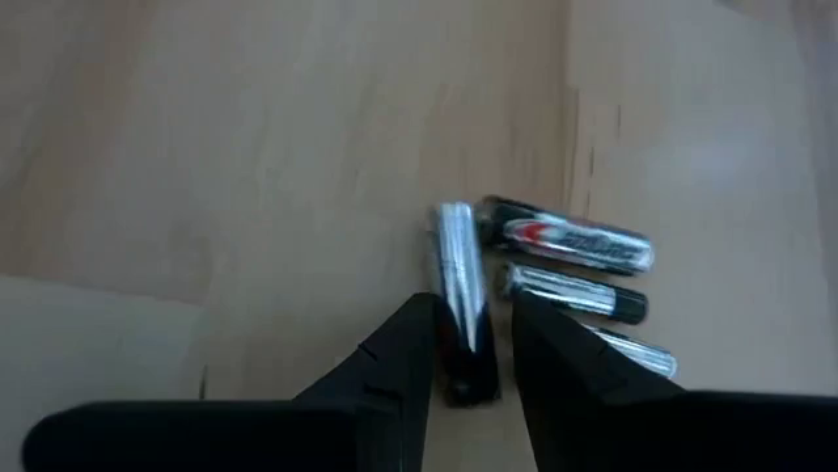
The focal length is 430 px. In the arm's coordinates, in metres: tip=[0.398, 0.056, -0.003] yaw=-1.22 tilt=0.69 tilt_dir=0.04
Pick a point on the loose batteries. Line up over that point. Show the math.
Loose batteries: at (563, 283)
Spot straight below the gripper: (463, 310)
Error right in the picture ≈ 0.027 m
Error up in the picture ≈ 0.008 m
Picture right, in the arm's axes = (cos(yaw), sin(yaw)) = (cos(-1.22), sin(-1.22)) = (0.344, -0.939)
Picture up, in the arm's axes = (-sin(yaw), cos(yaw)) = (0.939, 0.344)
Move = error right · picture right + error up · picture up = 0.027 · (0.344, -0.939) + 0.008 · (0.939, 0.344) = (0.017, -0.023) m
New position = tip + move = (0.398, 0.056) + (0.017, -0.023) = (0.415, 0.033) m
Distance to move = √(0.017² + (-0.023)²) = 0.029 m
Already lined up (within 0.02 m)? 0.029 ≥ 0.02, so no
